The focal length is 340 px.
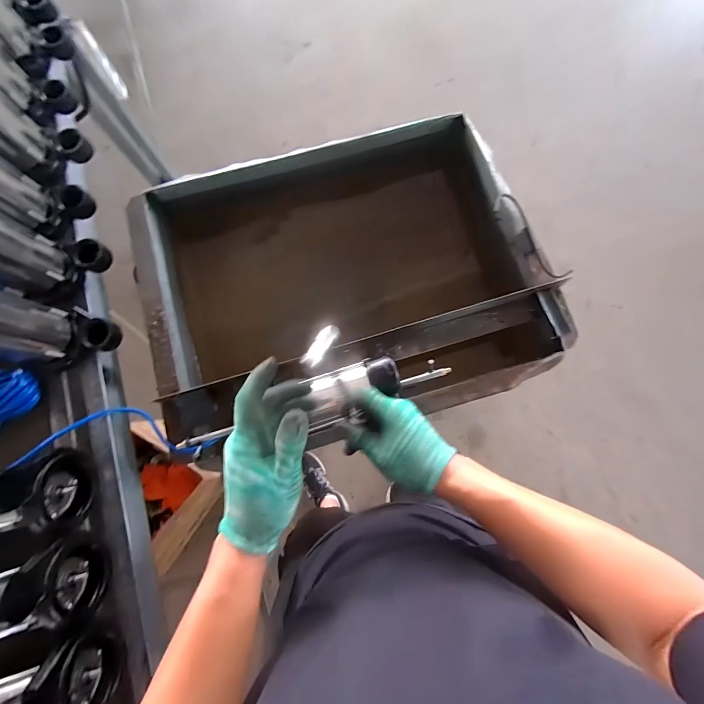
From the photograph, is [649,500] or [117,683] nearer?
[117,683]

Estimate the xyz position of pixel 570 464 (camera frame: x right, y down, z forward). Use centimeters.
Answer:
(86.0, 44.2, 133.9)

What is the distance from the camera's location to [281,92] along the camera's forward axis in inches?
71.66

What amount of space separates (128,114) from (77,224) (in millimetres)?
722

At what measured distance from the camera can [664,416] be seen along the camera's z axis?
169.3 cm

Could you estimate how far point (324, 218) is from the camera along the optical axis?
2.817 ft

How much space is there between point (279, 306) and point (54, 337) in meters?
0.461

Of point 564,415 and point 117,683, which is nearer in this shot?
point 117,683

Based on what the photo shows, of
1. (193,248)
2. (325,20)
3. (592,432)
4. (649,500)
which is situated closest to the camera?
(193,248)

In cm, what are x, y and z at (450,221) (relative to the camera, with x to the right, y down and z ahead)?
(23.7, -31.4, 81.9)

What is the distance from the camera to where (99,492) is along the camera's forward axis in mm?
588

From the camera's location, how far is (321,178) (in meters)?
0.820

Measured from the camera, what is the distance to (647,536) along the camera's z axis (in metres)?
1.209

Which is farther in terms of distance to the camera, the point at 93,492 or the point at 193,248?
the point at 193,248

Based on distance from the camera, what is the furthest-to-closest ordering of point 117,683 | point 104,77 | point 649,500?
point 649,500 → point 104,77 → point 117,683

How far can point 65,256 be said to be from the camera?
633 millimetres

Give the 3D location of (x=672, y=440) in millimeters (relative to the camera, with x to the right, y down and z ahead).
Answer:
(1570, 434, 1666)

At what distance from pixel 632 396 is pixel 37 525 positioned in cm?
220.5

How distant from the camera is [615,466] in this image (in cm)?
132.9

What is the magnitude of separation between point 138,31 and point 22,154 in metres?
1.621

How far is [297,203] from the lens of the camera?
2.747 ft

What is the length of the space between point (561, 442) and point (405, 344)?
1106 millimetres

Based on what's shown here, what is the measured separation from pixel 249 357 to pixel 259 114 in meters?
1.515
